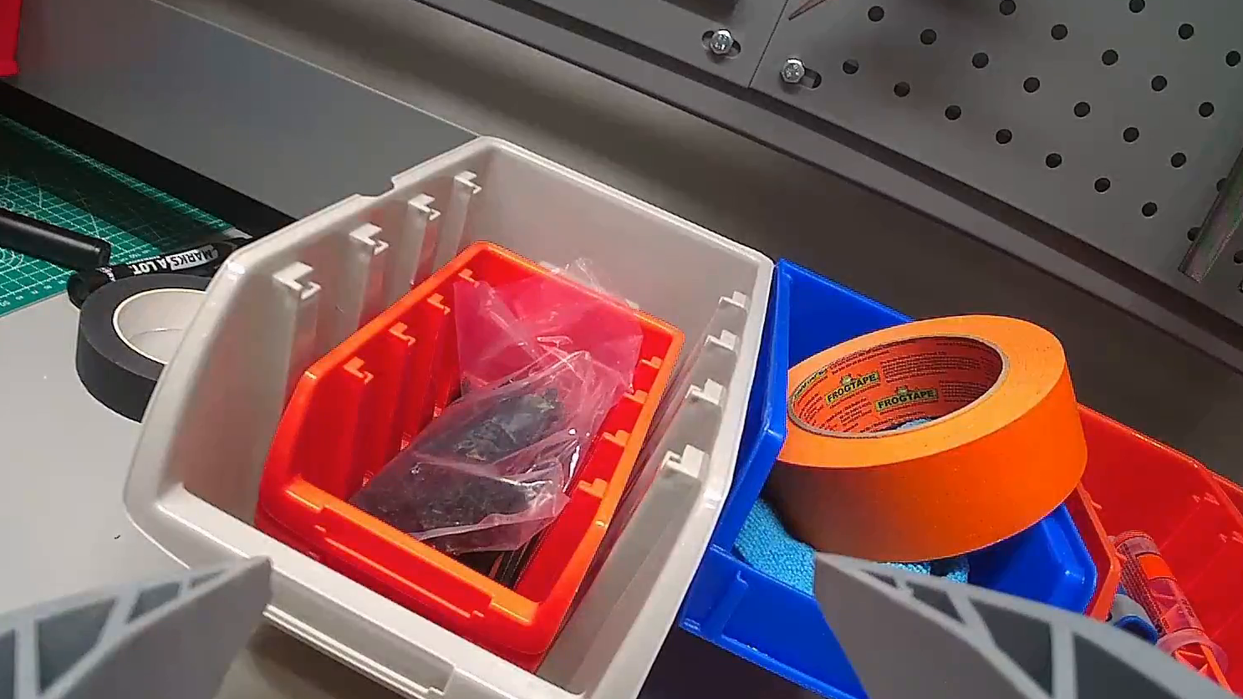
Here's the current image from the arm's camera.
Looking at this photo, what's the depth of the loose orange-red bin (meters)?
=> 0.242 metres.
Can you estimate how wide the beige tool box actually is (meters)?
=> 0.149 metres.
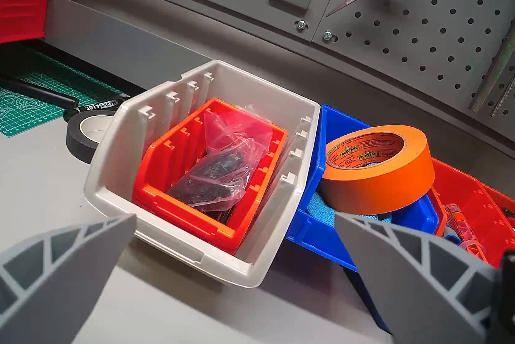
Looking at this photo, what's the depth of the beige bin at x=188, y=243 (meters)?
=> 0.209 metres.
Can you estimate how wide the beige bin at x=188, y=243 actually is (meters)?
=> 0.149 metres.
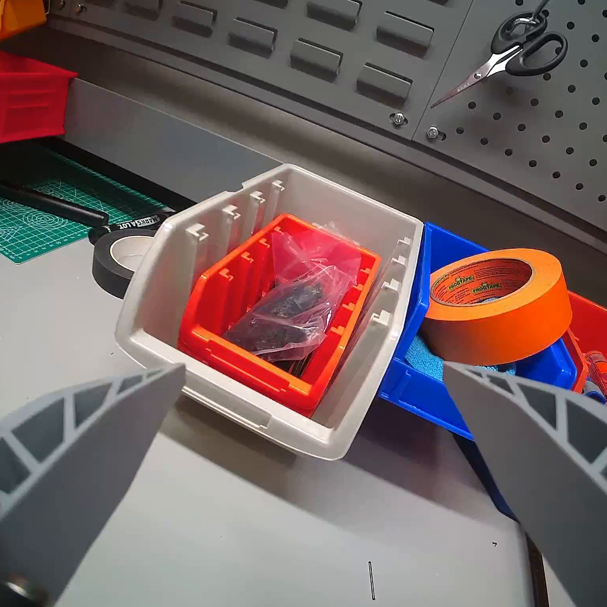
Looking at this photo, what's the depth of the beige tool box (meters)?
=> 0.212 metres.
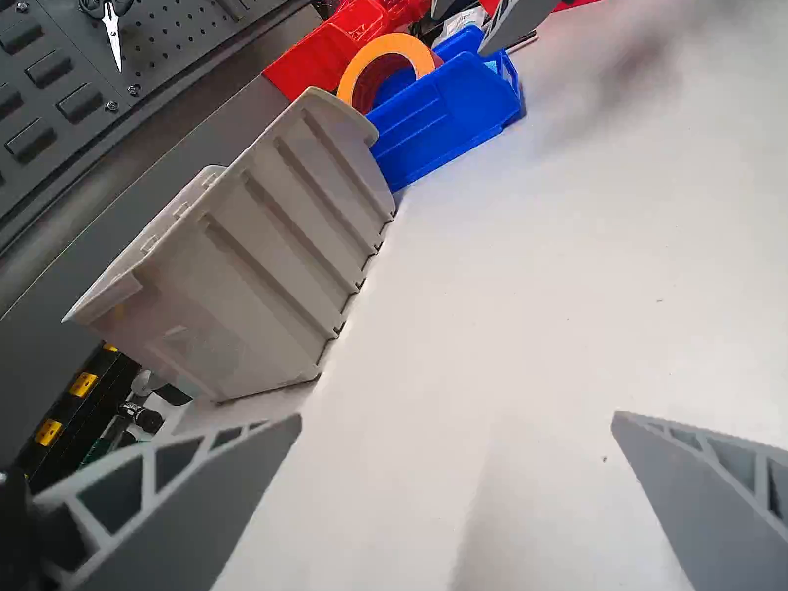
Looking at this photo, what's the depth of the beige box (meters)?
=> 0.278 metres.
